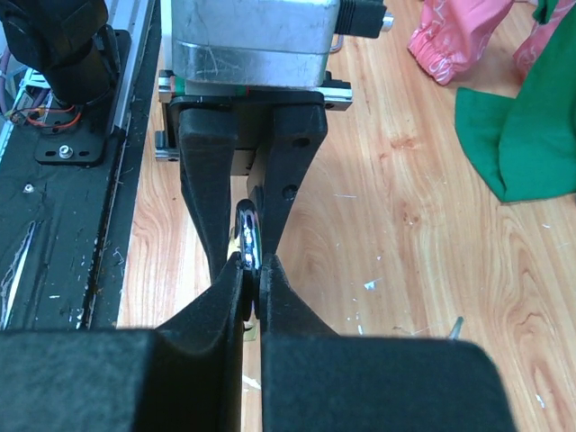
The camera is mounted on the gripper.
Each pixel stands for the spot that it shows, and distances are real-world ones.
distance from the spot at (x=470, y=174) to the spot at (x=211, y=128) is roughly 348 mm
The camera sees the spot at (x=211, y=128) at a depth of 146 mm.
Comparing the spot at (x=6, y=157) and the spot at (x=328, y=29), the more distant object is the spot at (x=6, y=157).
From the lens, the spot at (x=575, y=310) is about 355 mm away.
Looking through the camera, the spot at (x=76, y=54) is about 362 mm away.
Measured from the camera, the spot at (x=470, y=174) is 415 mm away.
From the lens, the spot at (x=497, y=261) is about 373 mm away.
